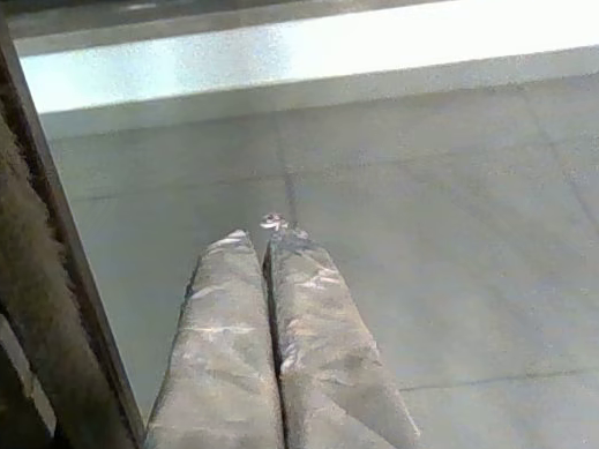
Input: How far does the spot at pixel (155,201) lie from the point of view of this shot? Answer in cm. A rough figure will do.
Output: Relative to the camera, the spot at pixel (155,201) sits at a depth of 181 cm.
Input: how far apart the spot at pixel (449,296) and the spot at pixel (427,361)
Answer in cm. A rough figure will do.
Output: The real-world distance between the spot at pixel (449,296) and the spot at pixel (427,361) is approximately 17 cm.
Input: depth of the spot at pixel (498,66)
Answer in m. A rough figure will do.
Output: The estimated depth of the spot at pixel (498,66) from the camera is 2.09 m.
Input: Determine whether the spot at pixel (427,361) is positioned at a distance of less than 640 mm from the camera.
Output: No.
